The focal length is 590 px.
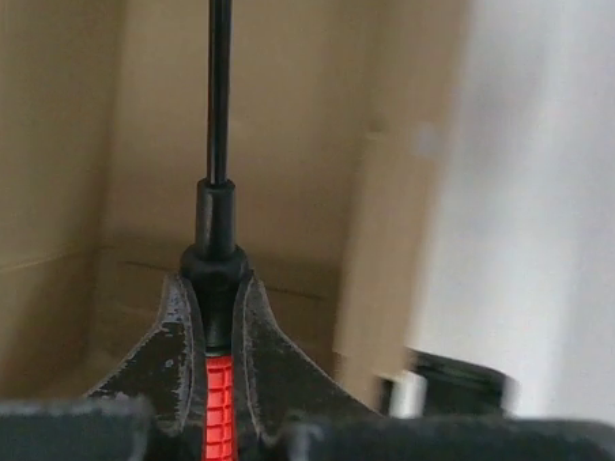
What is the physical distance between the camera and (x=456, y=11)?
0.253 meters

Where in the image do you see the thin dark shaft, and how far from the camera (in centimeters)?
(222,41), 11.9 centimeters

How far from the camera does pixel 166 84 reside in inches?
17.14

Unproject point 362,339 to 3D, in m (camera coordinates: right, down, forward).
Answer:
(0.024, 0.049, 0.273)

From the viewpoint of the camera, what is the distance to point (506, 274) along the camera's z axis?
1.397ft

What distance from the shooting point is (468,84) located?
1.357 ft

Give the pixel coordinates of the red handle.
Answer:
(219, 429)

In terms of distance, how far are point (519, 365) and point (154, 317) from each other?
27.1 centimetres

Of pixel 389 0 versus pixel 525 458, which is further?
pixel 389 0

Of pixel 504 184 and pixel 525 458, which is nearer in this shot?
pixel 525 458

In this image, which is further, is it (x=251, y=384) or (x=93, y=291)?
(x=93, y=291)

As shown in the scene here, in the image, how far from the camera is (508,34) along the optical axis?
16.05 inches

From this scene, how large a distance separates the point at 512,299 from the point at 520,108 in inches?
5.15

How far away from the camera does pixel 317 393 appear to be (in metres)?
0.081

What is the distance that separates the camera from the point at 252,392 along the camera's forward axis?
77 mm

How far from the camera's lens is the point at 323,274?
441 mm

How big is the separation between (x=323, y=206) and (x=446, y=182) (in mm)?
87

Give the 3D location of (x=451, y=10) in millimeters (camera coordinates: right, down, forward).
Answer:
(59, -93, 254)

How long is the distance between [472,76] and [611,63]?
0.278ft
